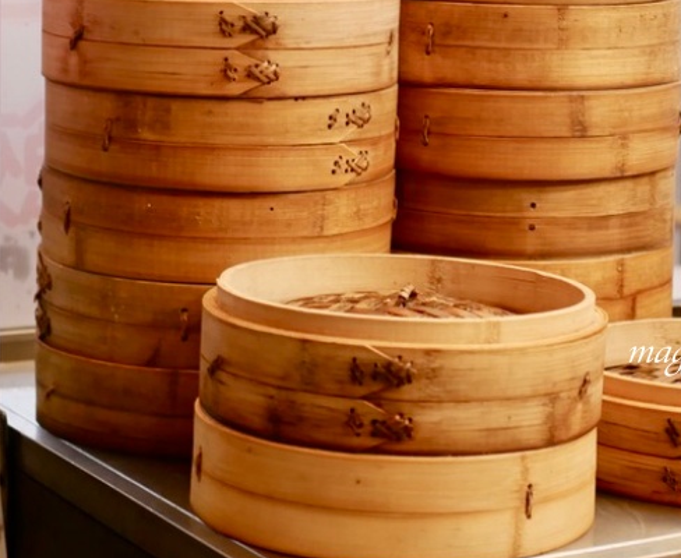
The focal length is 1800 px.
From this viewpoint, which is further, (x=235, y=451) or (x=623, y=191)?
(x=623, y=191)

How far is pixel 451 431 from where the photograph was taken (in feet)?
4.44

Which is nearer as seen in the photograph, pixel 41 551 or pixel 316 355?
pixel 316 355

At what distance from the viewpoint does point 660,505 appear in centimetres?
153

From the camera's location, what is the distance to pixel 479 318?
4.56ft

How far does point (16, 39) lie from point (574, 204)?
2.27 ft

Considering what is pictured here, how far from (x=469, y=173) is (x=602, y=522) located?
400 millimetres

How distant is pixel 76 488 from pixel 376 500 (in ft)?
1.21

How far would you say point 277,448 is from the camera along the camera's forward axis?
54.0 inches

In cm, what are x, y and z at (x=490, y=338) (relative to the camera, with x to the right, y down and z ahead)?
(11, 4, 136)

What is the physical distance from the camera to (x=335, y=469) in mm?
1354

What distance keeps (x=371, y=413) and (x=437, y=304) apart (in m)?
0.17

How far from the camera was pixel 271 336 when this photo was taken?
54.0 inches

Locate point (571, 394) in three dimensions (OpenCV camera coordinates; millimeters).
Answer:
(178, 89, 1401)

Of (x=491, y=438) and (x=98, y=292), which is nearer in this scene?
(x=491, y=438)

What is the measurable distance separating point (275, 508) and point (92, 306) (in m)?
0.35

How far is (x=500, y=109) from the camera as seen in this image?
1719 mm

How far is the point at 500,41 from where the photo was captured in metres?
1.71

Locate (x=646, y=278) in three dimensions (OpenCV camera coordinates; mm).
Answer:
(308, -1, 1814)

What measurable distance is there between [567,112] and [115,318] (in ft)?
1.55

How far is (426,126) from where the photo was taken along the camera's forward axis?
175cm
